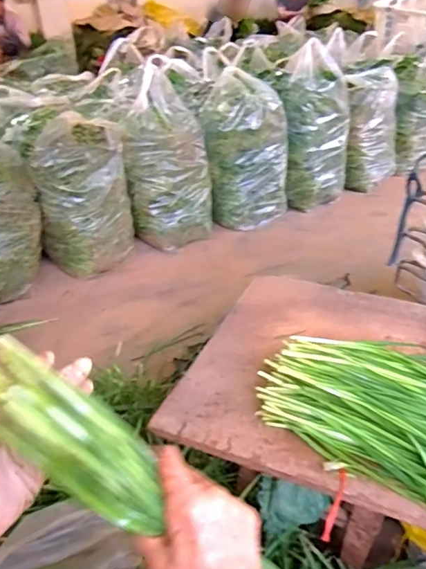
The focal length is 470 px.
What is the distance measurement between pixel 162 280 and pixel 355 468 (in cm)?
109.6

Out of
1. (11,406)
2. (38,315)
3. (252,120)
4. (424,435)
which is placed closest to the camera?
(11,406)

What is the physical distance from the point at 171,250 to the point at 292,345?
1.22 meters

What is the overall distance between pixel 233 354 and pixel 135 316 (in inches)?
29.02

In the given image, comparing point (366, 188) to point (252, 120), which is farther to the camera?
point (366, 188)

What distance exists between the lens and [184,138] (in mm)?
1625

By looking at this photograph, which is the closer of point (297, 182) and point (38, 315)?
point (38, 315)

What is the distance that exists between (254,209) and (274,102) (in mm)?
395

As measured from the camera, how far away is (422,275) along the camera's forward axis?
0.97 meters

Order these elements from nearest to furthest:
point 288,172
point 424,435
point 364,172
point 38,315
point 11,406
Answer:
point 11,406, point 424,435, point 38,315, point 288,172, point 364,172

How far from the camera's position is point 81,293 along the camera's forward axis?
1.53m

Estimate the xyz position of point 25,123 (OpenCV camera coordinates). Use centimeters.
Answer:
(-56.6, -48.5, 142.3)

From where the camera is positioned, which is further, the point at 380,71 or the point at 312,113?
the point at 380,71

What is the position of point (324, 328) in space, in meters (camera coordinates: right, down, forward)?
(0.183, 0.072, 0.775)

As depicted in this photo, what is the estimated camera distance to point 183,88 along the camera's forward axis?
70.14 inches

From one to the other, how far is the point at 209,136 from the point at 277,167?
0.29 meters

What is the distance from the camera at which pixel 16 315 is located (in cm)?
142.4

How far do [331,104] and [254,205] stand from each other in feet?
1.61

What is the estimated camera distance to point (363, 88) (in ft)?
6.32

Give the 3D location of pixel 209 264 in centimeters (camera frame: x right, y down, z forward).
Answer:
(-1.4, -7.7, 176.8)

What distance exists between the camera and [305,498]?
2.198 feet

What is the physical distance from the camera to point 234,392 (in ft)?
2.13

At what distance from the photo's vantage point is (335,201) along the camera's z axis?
6.828 feet
